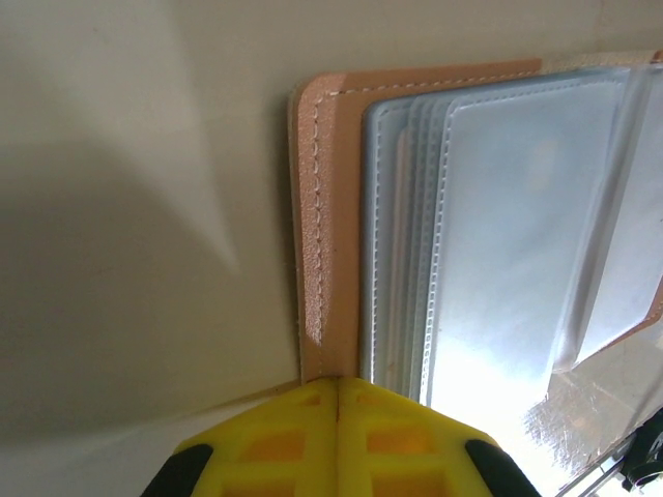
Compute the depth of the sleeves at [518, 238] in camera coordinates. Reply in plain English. Measured from the camera, the sleeves at [518, 238] is 9.0 centimeters away.
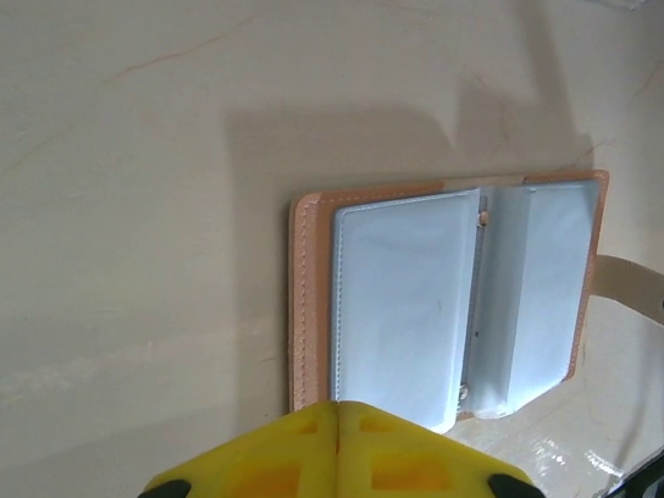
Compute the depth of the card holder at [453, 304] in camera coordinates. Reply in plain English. Measured from the camera, the card holder at [453, 304] is 17.2 centimeters away.
